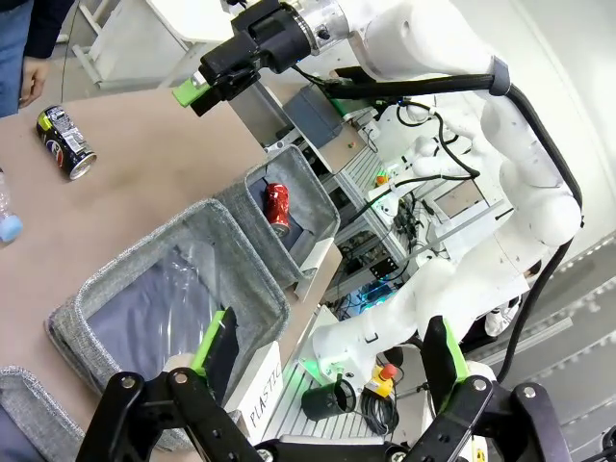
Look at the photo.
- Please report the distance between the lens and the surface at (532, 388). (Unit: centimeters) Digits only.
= 9.2
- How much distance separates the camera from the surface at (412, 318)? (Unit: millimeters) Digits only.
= 769
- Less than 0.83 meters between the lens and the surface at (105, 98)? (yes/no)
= Yes
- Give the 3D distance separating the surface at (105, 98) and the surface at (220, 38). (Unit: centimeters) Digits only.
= 72.8
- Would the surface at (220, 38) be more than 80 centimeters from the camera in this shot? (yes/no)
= Yes
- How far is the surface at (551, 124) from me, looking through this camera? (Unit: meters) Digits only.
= 2.443
